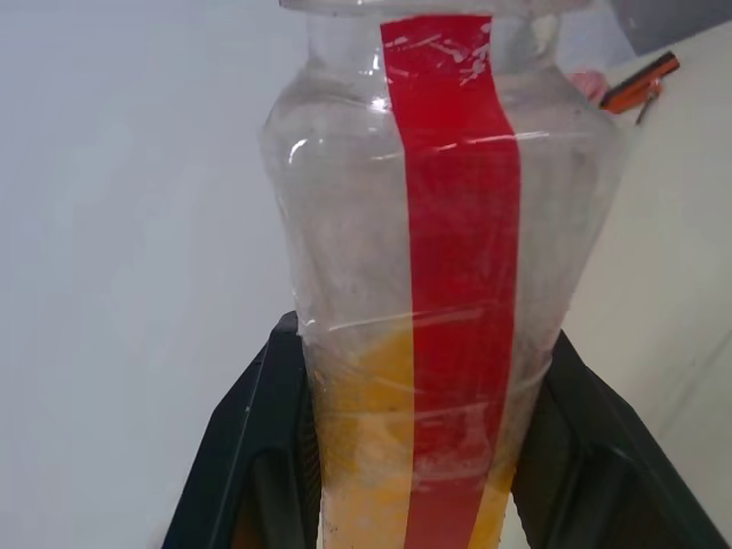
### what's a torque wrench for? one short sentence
It tightens a fastener to a specific torque.

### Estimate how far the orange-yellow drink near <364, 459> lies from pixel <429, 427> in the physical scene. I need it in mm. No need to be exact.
12

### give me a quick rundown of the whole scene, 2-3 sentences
A clear plastic container with a red strip down its front is held between two dark gripper fingers. Its lower part looks orange-yellow, while the upper part is clear. Behind it are pale, plain surfaces, with a small orange and black object near the top right.

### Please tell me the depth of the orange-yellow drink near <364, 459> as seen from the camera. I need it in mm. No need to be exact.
68

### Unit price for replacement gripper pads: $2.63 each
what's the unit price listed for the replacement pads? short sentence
The replacement gripper pads are listed at $2.63 each.

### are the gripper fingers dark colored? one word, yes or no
Yes

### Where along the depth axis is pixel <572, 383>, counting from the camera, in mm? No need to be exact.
62

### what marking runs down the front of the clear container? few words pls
A vertical red stripe

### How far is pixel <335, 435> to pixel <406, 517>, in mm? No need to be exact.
18

